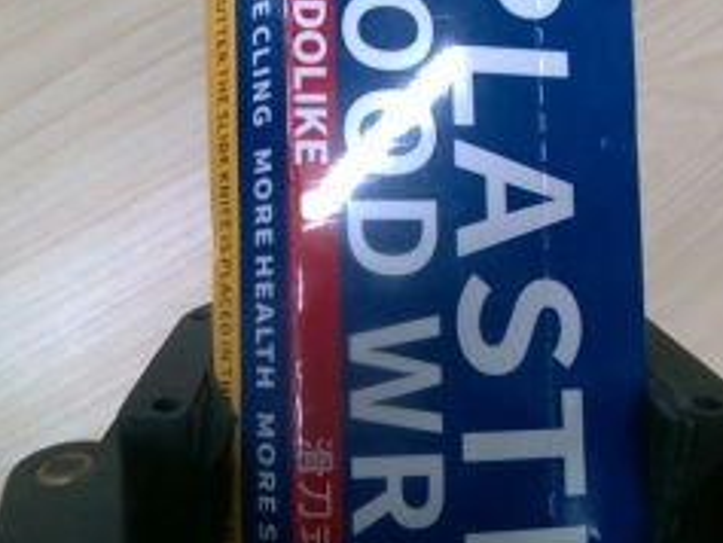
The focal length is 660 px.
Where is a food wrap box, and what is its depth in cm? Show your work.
Position in the image: (431, 315)
Opposite edges: (214, 308), (641, 299)
Size in pixels = √((641 − 214)² + (308 − 299)²) = 427 px
True size ≈ 4.4 cm
Depth = focal length × true size / size in pixels = 660 × 4.4 / 427 = 6.8 cm
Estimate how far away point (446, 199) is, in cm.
6.5
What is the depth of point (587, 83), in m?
0.07
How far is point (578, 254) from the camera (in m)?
0.07
